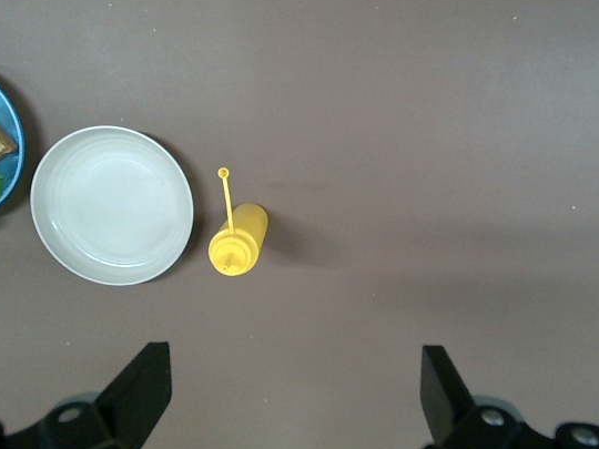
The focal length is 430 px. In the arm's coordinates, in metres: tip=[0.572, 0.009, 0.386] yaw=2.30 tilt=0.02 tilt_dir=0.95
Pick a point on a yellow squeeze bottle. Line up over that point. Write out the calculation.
Yellow squeeze bottle: at (234, 246)
Where the gripper would land: (314, 203)
Error right in the image ≈ -0.075 m
Error up in the image ≈ -0.020 m
Image right, in the arm's axes = (cos(yaw), sin(yaw)) = (cos(2.30), sin(2.30)) = (-0.666, 0.746)
Image up, in the arm's axes = (-sin(yaw), cos(yaw)) = (-0.746, -0.666)
Move = error right × image right + error up × image up = -0.075 × (-0.666, 0.746) + (-0.020) × (-0.746, -0.666) = (0.065, -0.043) m
Goal = tip + move = (0.572, 0.009) + (0.065, -0.043) = (0.637, -0.034) m
Length of the move = √(0.065² + (-0.043)²) = 0.078 m
Lined up already (within 0.02 m)? 0.078 ≥ 0.02, so no
